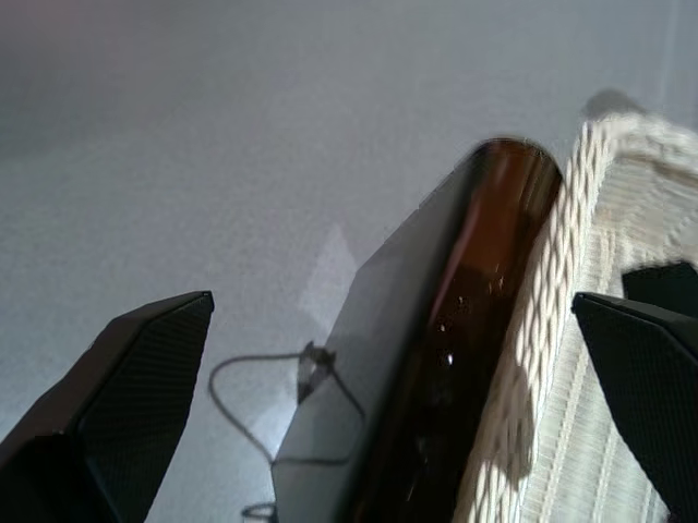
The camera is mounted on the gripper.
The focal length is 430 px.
Tell me how far into the scene the spot at pixel (141,116) sits, measured from the camera.
67.3 centimeters
Out of the spot at pixel (540,136) and the spot at pixel (483,223), which one is the farther away?
the spot at pixel (540,136)
Quick one: how much further out is the spot at pixel (115,92) than the spot at pixel (500,483)?
53.4 centimeters
Could you estimate how far the spot at pixel (215,181) is from the camera?
63.5 centimeters
